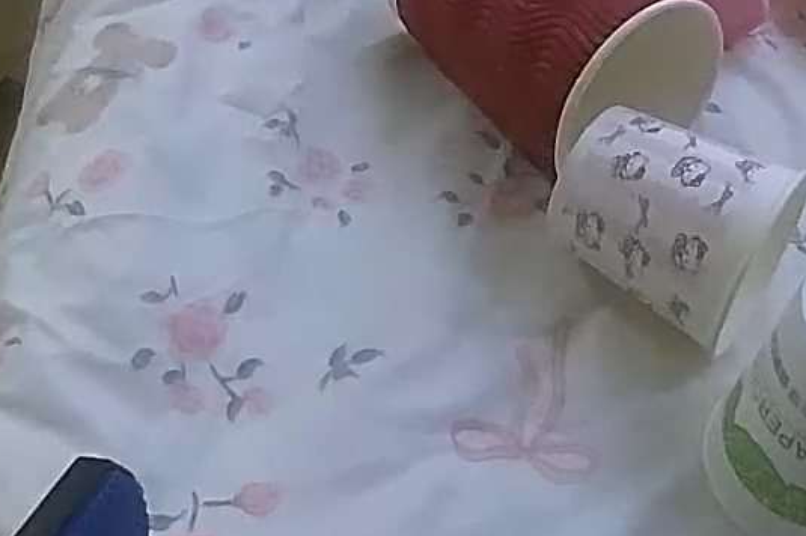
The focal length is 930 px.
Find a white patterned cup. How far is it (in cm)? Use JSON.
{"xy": [684, 222], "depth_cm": 28.6}
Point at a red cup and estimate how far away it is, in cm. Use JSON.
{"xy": [543, 30], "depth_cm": 32.6}
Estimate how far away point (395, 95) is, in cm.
38.5
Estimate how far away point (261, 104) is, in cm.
36.5
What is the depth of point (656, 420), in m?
0.301
